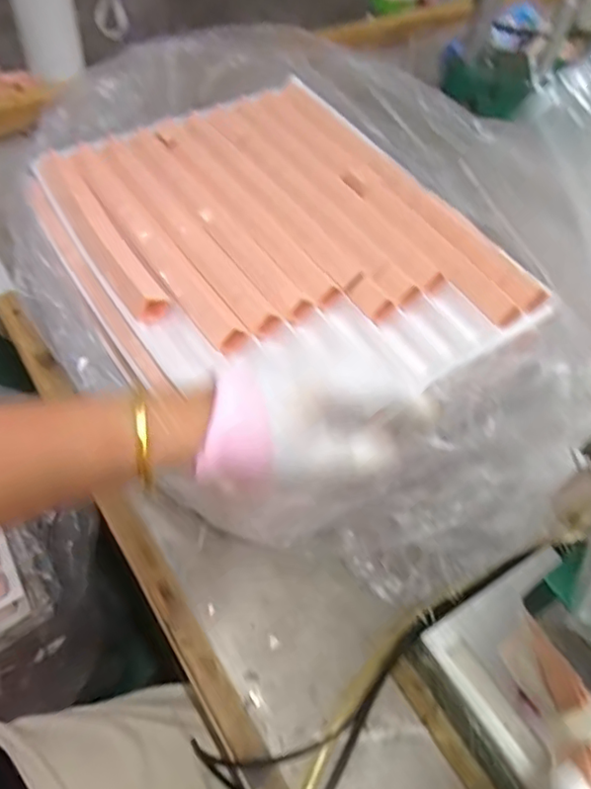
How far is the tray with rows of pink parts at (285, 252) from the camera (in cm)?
51.2
